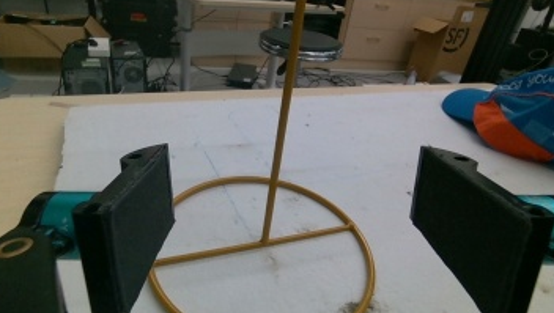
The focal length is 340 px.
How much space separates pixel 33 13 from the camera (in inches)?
95.38

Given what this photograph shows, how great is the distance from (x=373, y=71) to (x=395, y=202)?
314.4cm

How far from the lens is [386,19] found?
3.007 meters

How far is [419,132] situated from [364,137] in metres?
0.091

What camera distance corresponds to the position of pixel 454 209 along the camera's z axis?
8.7 cm

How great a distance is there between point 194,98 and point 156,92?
5.562 ft

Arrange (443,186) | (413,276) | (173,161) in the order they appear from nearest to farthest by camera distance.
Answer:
(443,186) < (413,276) < (173,161)

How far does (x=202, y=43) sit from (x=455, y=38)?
208.3 cm

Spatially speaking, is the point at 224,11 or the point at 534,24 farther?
the point at 534,24

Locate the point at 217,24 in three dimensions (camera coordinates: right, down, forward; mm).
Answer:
(-428, -955, 2425)

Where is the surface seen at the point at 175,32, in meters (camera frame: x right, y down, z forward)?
(-0.813, -0.995, 2.667)

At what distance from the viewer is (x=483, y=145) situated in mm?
464

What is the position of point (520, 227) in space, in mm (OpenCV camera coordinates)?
(46, 13, 66)

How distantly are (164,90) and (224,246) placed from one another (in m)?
2.017

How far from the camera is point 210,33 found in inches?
96.36

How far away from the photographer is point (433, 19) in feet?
9.819

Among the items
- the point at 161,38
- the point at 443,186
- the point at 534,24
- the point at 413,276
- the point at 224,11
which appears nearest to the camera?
the point at 443,186

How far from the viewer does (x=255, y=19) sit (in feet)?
8.166

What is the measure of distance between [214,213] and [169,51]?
2722 millimetres

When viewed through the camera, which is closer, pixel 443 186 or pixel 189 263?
pixel 443 186

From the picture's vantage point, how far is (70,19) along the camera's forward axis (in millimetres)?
2303

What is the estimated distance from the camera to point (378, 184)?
34.4 centimetres

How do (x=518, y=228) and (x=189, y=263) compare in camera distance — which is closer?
(x=518, y=228)
